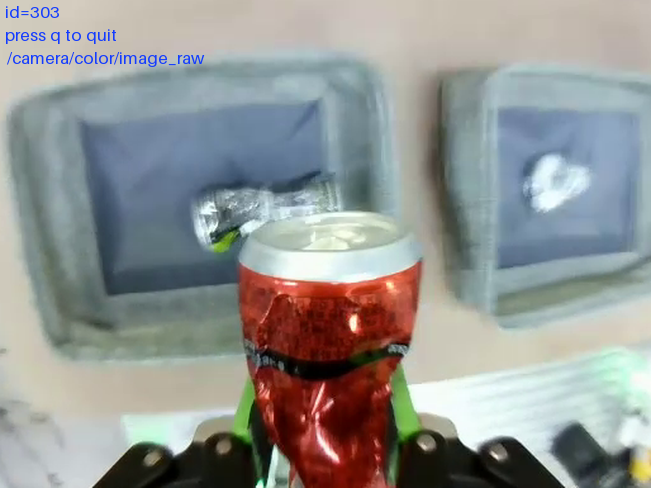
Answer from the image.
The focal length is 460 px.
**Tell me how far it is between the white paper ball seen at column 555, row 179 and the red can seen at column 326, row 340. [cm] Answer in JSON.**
{"answer_cm": 36.4}

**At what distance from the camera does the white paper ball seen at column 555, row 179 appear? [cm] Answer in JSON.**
{"answer_cm": 39.4}

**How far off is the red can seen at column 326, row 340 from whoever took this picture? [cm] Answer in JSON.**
{"answer_cm": 11.4}

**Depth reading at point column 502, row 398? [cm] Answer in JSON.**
{"answer_cm": 66.1}

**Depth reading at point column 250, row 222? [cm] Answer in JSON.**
{"answer_cm": 35.2}

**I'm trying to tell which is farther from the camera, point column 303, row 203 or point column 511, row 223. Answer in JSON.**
{"answer": "point column 511, row 223"}

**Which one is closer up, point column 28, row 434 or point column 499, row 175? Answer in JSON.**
{"answer": "point column 499, row 175"}

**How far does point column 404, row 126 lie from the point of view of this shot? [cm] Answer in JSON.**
{"answer_cm": 39.2}

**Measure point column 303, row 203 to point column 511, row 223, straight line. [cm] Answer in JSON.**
{"answer_cm": 20.8}

